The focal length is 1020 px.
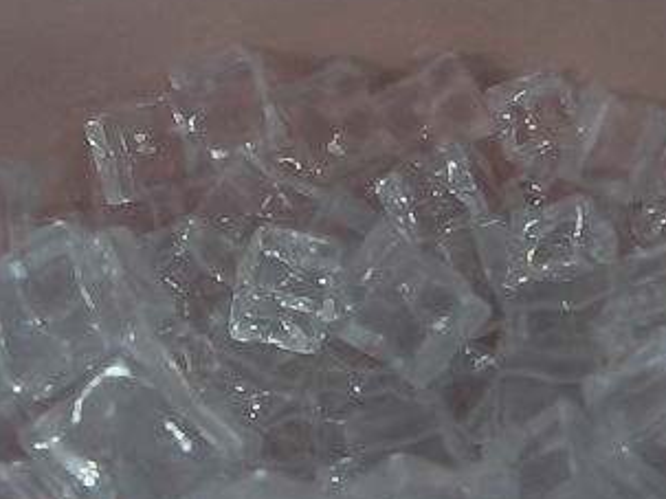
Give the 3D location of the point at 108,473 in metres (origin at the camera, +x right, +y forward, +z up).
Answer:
(-0.036, 0.168, -0.036)

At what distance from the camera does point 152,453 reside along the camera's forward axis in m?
0.173

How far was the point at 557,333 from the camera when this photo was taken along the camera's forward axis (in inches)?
7.65

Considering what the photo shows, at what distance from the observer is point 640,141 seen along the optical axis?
0.222 m

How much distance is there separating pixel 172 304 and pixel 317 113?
2.43 inches

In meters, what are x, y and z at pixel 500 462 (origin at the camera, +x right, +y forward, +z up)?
(0.028, 0.172, -0.036)

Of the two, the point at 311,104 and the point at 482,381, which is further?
the point at 311,104

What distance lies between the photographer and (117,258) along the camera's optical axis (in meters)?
0.200

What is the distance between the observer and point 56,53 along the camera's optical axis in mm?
223

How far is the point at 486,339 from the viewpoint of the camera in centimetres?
19.9

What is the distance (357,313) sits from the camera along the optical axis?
0.204 meters

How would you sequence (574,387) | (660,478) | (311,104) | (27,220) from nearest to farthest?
(660,478) → (574,387) → (27,220) → (311,104)

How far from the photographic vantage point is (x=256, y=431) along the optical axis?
193 millimetres

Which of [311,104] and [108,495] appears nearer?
[108,495]

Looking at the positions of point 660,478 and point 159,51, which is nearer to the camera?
point 660,478

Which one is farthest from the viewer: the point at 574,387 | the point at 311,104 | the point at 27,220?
the point at 311,104

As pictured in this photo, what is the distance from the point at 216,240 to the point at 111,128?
0.124 ft

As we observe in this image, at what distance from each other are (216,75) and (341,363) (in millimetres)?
78

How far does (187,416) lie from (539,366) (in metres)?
0.065

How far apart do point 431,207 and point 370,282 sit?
0.087 feet

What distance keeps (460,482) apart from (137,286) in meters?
0.073

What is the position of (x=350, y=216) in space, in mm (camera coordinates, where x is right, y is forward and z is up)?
(4, 227, 7)

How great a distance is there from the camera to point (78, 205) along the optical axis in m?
0.231
